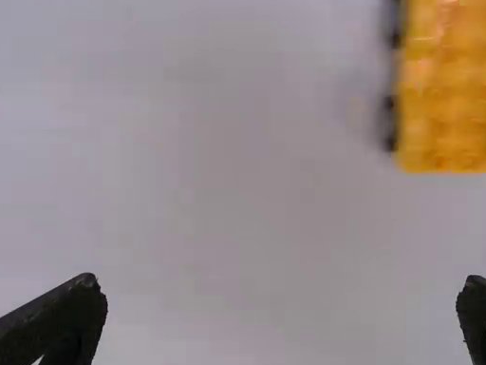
Please check if the fingers are aligned to the yellow car at 464,64 within 3.9 centimetres. (Y/N)
=> N
